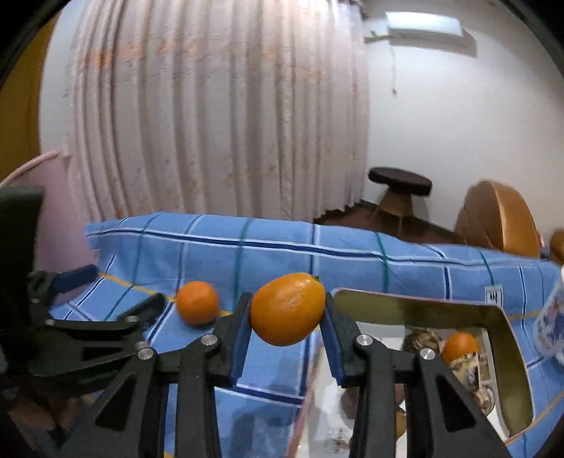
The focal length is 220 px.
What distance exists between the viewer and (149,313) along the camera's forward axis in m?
0.125

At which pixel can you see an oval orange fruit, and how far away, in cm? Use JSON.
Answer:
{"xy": [287, 309], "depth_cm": 9.0}

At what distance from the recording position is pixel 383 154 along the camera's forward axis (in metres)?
2.025

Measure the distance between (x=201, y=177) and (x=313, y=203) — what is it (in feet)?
3.214

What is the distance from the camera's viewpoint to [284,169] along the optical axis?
1.312 metres

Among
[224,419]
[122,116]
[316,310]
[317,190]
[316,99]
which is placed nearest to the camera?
[316,310]

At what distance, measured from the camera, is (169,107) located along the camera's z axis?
2.244 feet

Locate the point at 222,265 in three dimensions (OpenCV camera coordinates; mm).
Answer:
(-69, 25, 233)

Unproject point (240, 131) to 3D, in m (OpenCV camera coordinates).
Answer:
(-0.231, -0.595, 1.032)

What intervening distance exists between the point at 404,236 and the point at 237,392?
1969mm

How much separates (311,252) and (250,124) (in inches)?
43.30

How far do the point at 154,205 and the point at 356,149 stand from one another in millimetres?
1883

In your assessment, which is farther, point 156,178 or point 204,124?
point 204,124

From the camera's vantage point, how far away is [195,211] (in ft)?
3.398

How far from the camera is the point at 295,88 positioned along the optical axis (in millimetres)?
1145

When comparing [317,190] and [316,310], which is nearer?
[316,310]

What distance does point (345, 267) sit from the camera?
210 millimetres

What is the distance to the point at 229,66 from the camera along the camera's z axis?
787 mm

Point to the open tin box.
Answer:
[501,331]
